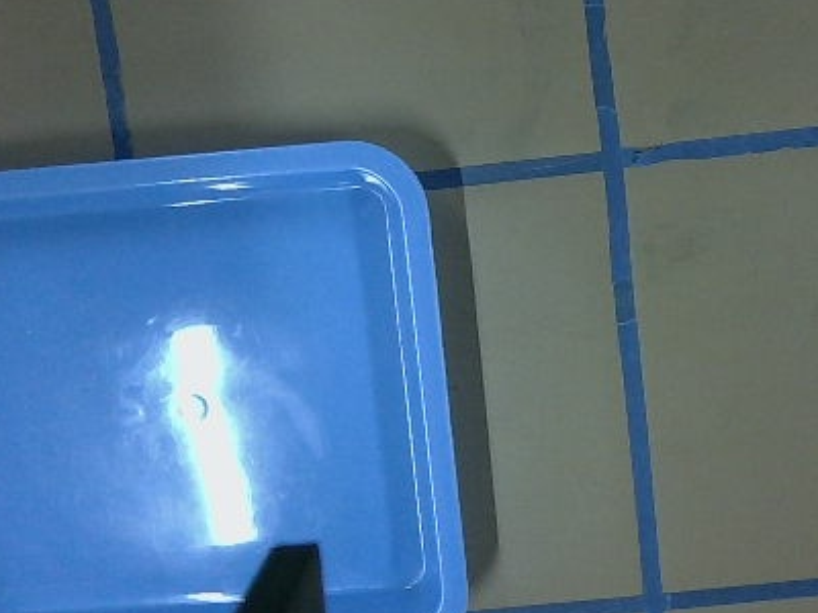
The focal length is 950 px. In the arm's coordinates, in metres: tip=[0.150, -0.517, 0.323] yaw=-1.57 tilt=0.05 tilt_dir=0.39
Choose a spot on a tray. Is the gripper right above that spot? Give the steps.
Tray: pixel (160, 368)
Where the gripper would land: (573, 285)
Offset right in the image ≈ -0.216 m
Offset up in the image ≈ -0.041 m
Image right, in the arm's axes = (cos(yaw), sin(yaw)) = (cos(-1.57), sin(-1.57)) = (0.001, -1.000)
Image up, in the arm's axes = (-sin(yaw), cos(yaw)) = (1.000, 0.001)
Move = offset right × image right + offset up × image up = -0.216 × (0.001, -1.000) + (-0.041) × (1.000, 0.001) = (-0.041, 0.216) m
New position = tip + move = (0.150, -0.517) + (-0.041, 0.216) = (0.109, -0.301) m
Length of the move = √((-0.041)² + 0.216²) = 0.220 m
Lined up (within 0.02 m)? 0.220 ≥ 0.02, so no
